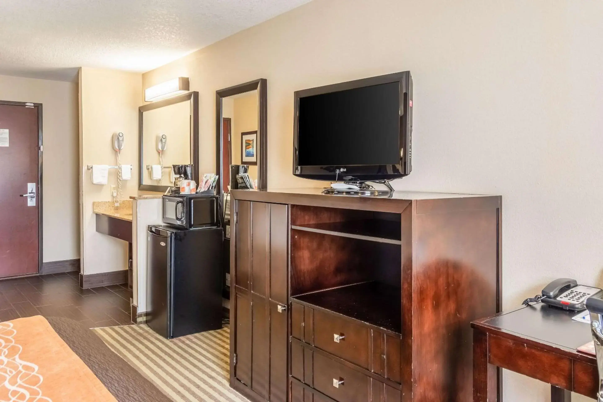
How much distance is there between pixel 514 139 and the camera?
1895 millimetres

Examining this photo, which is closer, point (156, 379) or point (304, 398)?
point (304, 398)

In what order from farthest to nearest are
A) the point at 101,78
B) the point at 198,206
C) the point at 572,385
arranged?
1. the point at 101,78
2. the point at 198,206
3. the point at 572,385

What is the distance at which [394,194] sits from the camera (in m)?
1.91

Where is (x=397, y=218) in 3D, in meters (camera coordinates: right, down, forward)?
(0.51, 0.09, 2.31)

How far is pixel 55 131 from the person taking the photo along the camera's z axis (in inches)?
216

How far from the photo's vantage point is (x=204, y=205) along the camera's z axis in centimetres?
354

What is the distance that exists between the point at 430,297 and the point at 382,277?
0.81 meters

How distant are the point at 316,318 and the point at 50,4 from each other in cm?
274

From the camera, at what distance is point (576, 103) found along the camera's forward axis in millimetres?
1705

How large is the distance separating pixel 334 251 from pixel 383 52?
3.74 feet

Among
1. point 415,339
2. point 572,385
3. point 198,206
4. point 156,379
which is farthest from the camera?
point 198,206

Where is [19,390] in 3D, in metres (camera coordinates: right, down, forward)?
(-0.73, 0.49, 1.13)

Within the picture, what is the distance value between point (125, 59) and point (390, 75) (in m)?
3.30

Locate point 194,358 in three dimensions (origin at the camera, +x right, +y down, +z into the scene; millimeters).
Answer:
(-743, 1094, 3035)

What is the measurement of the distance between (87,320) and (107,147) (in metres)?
2.06

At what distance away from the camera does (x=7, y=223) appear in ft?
17.2

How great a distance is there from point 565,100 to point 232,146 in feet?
8.17

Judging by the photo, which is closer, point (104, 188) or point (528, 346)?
point (528, 346)

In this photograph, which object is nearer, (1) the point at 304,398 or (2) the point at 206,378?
(1) the point at 304,398

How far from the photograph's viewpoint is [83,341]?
157 centimetres

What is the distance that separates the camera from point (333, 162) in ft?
7.76

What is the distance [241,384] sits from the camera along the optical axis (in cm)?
256
